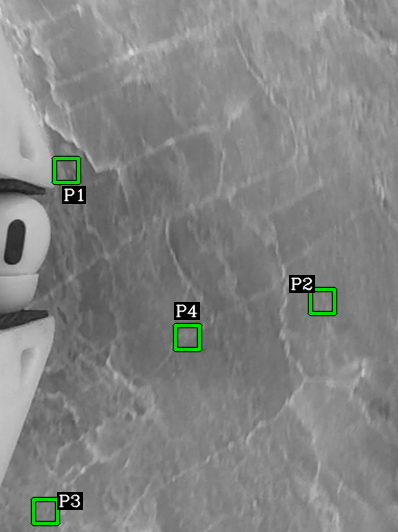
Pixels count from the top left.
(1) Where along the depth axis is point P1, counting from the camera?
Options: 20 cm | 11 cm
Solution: 11 cm
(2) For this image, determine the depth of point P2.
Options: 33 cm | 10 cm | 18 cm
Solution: 10 cm
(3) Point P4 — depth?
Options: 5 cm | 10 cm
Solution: 10 cm
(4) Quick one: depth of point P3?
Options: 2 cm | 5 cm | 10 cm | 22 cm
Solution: 10 cm
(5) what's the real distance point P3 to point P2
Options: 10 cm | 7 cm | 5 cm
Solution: 7 cm
